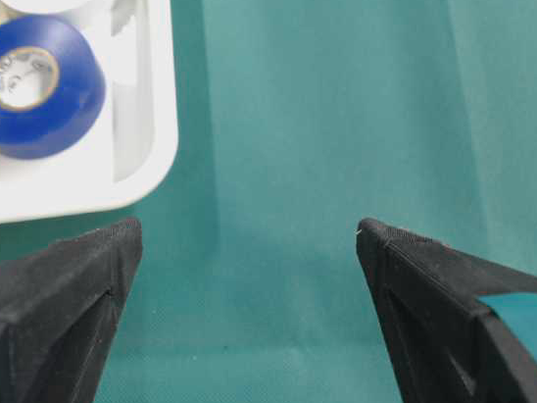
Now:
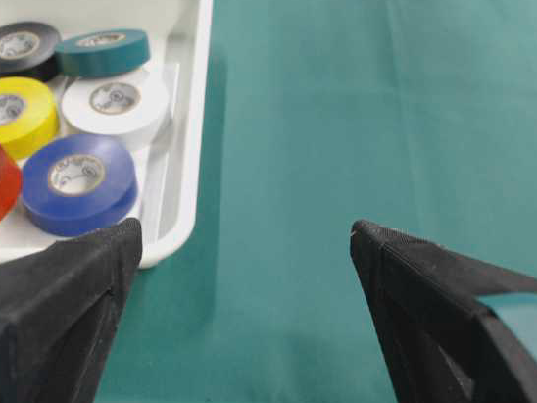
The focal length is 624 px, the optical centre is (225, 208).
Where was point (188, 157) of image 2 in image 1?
[159, 43]
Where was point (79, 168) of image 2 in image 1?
[27, 63]
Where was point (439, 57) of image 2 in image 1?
out of view
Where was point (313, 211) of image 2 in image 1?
[326, 83]
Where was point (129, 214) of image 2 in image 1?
[101, 117]
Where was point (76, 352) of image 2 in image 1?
on the gripper
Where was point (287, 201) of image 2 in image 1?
[293, 72]
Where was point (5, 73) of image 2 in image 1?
out of view
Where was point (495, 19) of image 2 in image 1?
out of view
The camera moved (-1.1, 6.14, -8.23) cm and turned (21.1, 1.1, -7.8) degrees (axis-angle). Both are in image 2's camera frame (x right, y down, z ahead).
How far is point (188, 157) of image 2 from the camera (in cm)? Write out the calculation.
Match in image 1: (159, 43)
Lens distortion: small
With the camera's turn undone = (159, 43) rotated by (-21.1, -1.1, 7.8) degrees = (156, 268)
Parallax in y = 268 - 157 = 111 px
Pixels from centre = 268 - 208 = 60 px
Depth = (focal length * move down - pixels from centre * move ahead) / parallax = (624 * 6.14 - 60 * (-8.23)) / 111 = (3831.36 - (-493.8)) / 111 = 4325.16 / 111 = 39.0 cm
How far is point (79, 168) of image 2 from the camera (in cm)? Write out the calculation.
Match in image 1: (27, 63)
Lens distortion: small
With the camera's turn undone = (27, 63) rotated by (-21.1, -1.1, 7.8) degrees = (24, 269)
Parallax in y = 269 - 168 = 101 px
Pixels from centre = 269 - 208 = 61 px
Depth = (focal length * move down - pixels from centre * move ahead) / parallax = (624 * 6.14 - 61 * (-8.23)) / 101 = (3831.36 - (-502.03)) / 101 = 4333.39 / 101 = 42.9 cm
